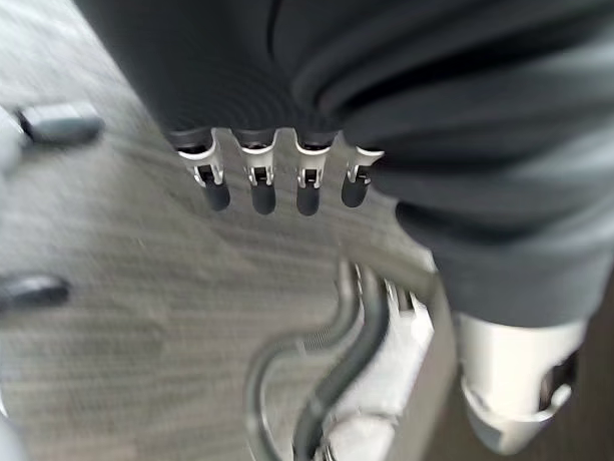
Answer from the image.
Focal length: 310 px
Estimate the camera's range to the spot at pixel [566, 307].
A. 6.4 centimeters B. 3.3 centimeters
A
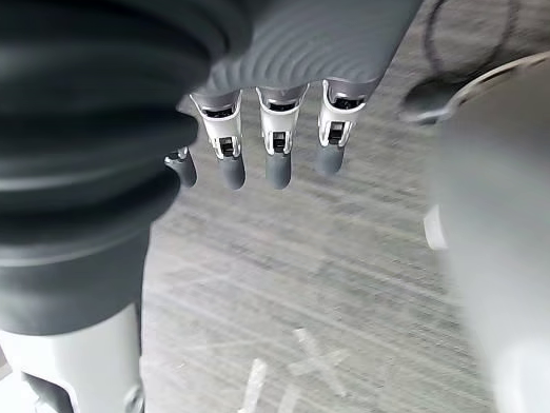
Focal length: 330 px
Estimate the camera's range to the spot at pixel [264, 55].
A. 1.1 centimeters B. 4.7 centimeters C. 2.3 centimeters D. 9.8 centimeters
D
